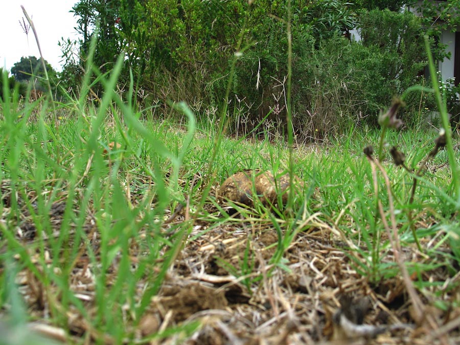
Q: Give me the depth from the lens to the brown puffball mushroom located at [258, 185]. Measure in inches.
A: 25.8 inches.
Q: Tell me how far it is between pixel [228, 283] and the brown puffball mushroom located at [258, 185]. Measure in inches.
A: 5.7 inches.
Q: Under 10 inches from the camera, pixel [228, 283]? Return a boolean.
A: False
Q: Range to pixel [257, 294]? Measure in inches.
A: 21.8 inches.
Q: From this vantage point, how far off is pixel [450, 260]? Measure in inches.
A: 22.3 inches.
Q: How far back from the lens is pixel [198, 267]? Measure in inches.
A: 22.6 inches.
